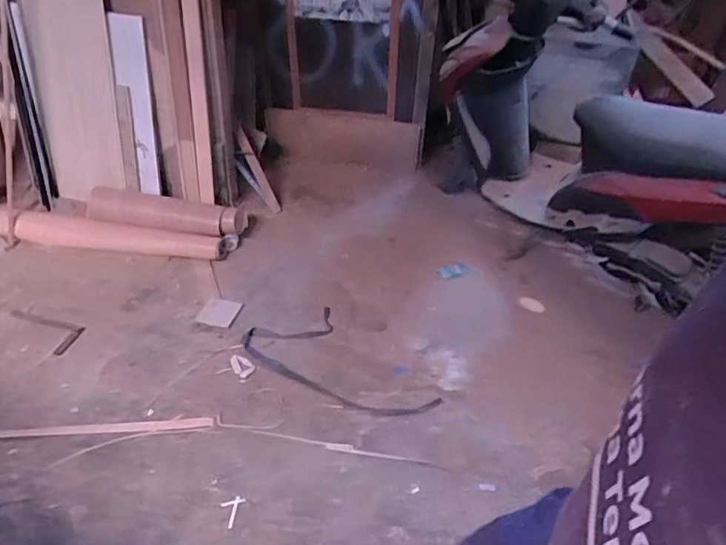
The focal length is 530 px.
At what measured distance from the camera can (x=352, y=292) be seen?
6.720ft

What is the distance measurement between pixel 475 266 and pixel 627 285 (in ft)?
1.893

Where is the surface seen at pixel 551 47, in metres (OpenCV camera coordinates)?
(0.828, -0.991, 2.349)

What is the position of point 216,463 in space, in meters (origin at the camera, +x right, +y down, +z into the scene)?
(-0.415, 0.543, 1.517)

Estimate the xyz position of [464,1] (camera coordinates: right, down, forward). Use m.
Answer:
(0.448, -1.192, 2.353)

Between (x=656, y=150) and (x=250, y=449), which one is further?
(x=656, y=150)

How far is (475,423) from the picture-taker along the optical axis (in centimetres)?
167.3

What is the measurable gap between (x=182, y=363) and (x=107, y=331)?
1.102ft

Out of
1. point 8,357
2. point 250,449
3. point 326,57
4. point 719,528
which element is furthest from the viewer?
point 326,57

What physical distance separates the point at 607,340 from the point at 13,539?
6.369 feet

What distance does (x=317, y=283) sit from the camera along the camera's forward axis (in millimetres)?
2068

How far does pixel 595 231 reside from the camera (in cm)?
184.3

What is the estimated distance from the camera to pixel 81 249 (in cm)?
221.2

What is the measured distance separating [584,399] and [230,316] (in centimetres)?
125.8

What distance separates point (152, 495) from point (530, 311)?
143.6 centimetres

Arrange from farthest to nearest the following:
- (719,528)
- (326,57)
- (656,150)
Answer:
(326,57) → (656,150) → (719,528)

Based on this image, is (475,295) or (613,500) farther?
(475,295)

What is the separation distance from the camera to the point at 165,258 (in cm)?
214.8

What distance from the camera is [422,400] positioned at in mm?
1706

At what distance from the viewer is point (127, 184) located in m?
2.297

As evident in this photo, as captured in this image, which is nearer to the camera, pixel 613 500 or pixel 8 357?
pixel 613 500

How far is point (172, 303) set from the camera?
2.006 m

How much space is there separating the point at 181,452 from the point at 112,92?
145.8 cm
